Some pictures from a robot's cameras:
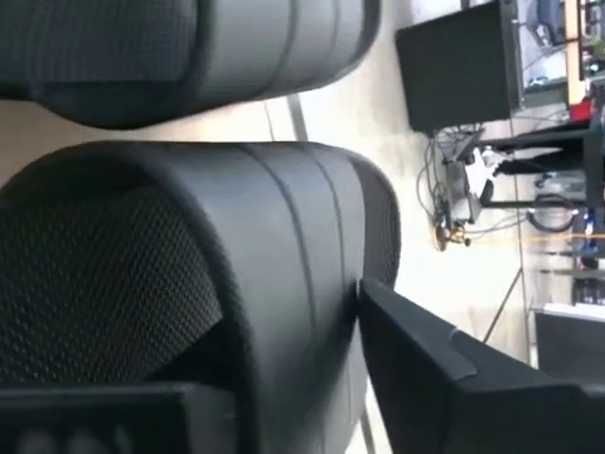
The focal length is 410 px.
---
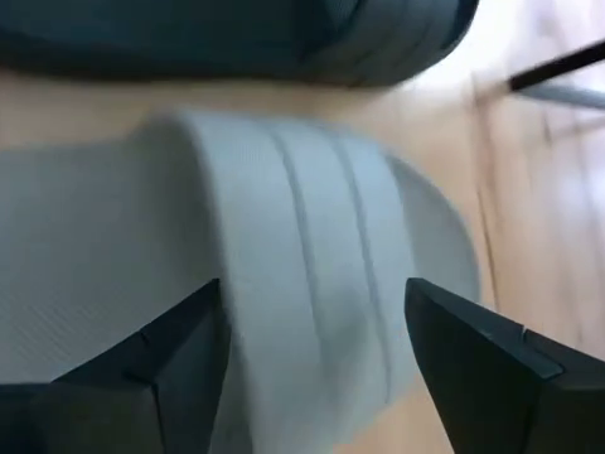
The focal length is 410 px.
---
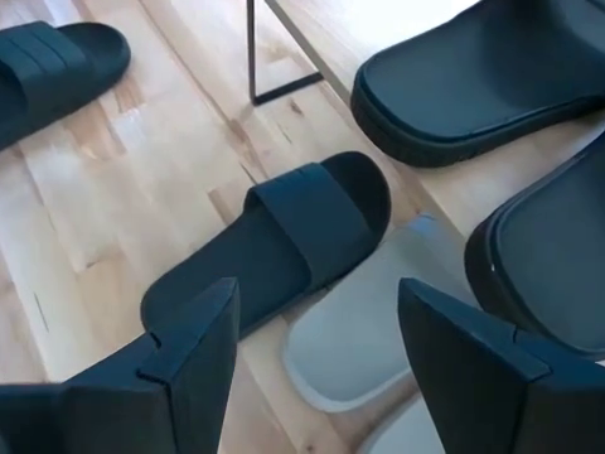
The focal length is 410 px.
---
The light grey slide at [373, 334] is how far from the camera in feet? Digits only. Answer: 1.1
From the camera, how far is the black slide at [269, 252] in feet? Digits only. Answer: 1.1
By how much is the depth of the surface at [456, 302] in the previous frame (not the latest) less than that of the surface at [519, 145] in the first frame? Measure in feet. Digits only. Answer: 10.6
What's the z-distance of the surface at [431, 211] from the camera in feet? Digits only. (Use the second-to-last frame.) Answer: 0.6
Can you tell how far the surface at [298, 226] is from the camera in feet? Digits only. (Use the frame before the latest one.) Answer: 0.4
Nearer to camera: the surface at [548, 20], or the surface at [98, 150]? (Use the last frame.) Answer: surface at [548, 20]
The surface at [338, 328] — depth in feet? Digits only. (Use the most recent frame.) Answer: 1.1
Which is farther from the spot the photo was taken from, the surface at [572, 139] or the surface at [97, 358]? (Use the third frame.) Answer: surface at [97, 358]
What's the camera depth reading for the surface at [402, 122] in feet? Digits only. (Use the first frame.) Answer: 8.3
